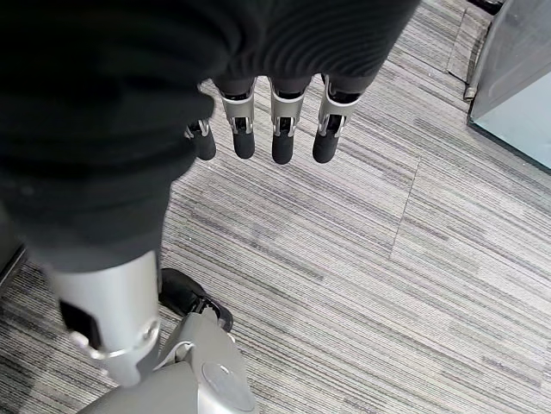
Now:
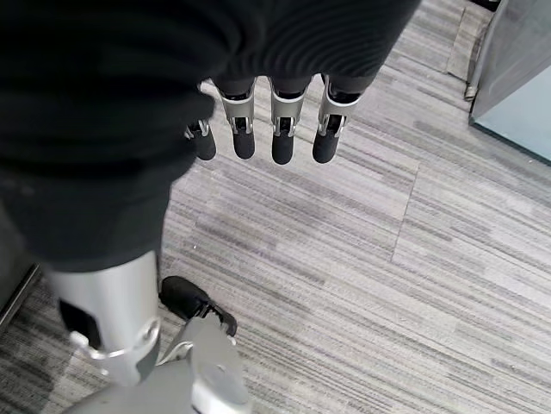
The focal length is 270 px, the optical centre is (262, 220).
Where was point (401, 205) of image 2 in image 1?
[400, 203]
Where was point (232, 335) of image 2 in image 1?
[229, 330]
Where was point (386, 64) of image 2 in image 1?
[388, 60]
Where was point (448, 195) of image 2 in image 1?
[446, 194]
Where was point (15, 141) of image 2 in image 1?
on the gripper
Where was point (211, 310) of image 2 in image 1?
[208, 304]
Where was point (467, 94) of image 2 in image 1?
[467, 95]
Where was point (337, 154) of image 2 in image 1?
[338, 149]
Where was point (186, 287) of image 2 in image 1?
[180, 280]
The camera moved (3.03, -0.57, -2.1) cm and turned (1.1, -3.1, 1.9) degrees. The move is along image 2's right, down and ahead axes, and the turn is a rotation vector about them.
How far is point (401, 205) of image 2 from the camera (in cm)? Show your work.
Same point in image 1: (400, 203)
Lens distortion: small
With the camera's turn undone = (400, 203) rotated by (-1.1, 3.1, -1.9) degrees = (418, 203)
Parallax in x = 418 − 401 = 17 px
Pixels from centre = 418 − 262 = 156 px
Depth = (focal length × move right − pixels from centre × move ahead) ÷ parallax = (270 × 3.03 − 156 × (-2.1)) ÷ 17 = (818.1 − (-327.6)) ÷ 17 = 1145.7 ÷ 17 = 67.4 cm
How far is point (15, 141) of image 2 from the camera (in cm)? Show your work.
Same point in image 1: it moves with the camera, so can't triangulate
Depth by eye ≈ 5.6 cm
